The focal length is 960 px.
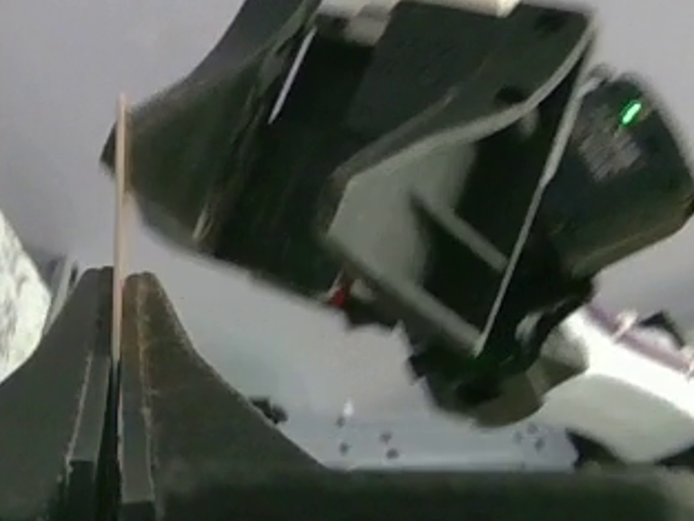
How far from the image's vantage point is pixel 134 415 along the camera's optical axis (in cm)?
8.7

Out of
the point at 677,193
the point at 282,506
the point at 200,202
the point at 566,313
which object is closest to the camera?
the point at 282,506

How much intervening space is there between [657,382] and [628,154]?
220mm

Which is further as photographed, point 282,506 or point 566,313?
point 566,313

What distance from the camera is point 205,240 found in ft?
0.90

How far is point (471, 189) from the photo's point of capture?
0.889 ft

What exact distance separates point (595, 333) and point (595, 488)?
46.3 cm

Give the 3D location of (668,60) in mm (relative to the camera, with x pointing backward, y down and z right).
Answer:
(-802, -159, 244)

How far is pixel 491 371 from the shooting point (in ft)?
1.33

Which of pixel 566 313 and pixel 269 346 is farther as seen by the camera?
pixel 269 346

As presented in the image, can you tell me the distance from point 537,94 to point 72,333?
18.4 cm

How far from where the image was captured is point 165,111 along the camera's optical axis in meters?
0.24

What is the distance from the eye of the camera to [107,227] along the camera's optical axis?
0.79 meters

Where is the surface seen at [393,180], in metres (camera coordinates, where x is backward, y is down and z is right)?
(-0.224, -0.018, 0.009)

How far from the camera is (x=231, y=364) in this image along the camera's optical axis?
874 millimetres

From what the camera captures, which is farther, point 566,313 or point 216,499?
point 566,313

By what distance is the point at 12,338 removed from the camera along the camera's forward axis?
2.060 ft

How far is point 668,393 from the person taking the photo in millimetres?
552

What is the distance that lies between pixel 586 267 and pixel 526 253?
0.071 feet

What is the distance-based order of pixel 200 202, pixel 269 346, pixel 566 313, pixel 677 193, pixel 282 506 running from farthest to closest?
pixel 269 346
pixel 566 313
pixel 677 193
pixel 200 202
pixel 282 506

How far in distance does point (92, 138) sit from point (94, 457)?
710 millimetres

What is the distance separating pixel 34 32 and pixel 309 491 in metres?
0.73

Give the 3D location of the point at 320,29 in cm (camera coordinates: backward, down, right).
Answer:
(-31.5, -7.6, -0.9)
